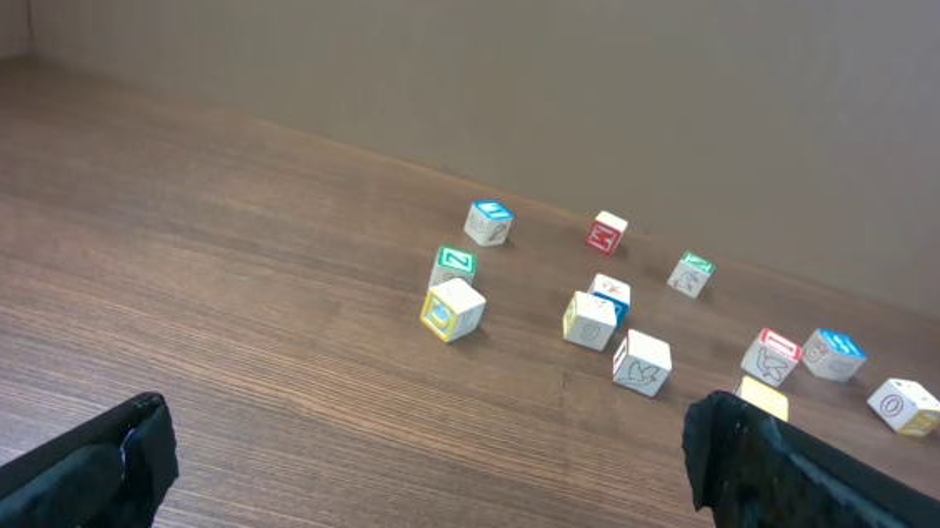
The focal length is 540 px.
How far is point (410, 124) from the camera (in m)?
0.613
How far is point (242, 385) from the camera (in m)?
0.302
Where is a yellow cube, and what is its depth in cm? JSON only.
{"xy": [762, 392], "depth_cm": 37.2}
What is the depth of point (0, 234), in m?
0.357
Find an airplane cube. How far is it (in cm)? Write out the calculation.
Pixel: (910, 410)
Edge pixels: (890, 424), (924, 390)
Apparent span = √((924 - 890)² + (424 - 390)²) = 48 px
Real span ≈ 3.7 cm
Distance = focal length × real span / apparent span = 540 × 3.7 / 48 = 41.6 cm
